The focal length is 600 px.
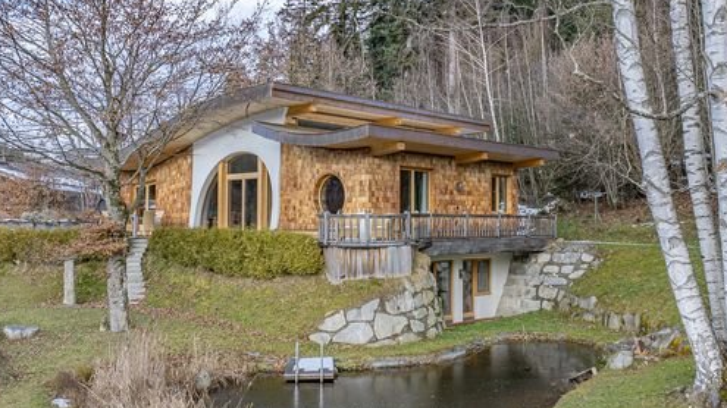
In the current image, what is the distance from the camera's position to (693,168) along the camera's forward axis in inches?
244

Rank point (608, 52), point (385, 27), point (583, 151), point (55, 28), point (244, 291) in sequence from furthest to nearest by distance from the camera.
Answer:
point (385, 27) > point (583, 151) > point (608, 52) > point (244, 291) > point (55, 28)

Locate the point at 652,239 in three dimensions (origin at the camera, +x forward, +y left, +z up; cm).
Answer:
(1645, -812, -101)

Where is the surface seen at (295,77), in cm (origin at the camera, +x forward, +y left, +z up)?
(2399, 270, 513)

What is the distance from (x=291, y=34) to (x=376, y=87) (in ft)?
15.6

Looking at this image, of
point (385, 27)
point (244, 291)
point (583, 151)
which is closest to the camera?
point (244, 291)

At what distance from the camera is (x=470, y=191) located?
15.0 meters

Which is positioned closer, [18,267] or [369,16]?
[18,267]

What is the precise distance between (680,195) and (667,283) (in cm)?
904

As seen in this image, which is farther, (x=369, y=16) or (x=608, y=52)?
(x=369, y=16)

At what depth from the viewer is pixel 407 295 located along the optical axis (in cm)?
1161

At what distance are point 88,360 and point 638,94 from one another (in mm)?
8280

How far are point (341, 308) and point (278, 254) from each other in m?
1.96

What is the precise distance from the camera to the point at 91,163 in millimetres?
12370

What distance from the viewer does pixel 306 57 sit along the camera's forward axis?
81.1 feet

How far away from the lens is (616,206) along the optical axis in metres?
19.8

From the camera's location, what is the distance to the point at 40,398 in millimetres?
7547

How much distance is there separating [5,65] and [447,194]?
933cm

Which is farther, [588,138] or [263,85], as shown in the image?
[588,138]

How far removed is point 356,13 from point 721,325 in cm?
2194

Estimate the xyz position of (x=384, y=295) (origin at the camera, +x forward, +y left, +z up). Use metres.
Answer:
(11.38, -0.40, -1.73)

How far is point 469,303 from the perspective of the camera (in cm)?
1459

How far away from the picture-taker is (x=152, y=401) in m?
6.37
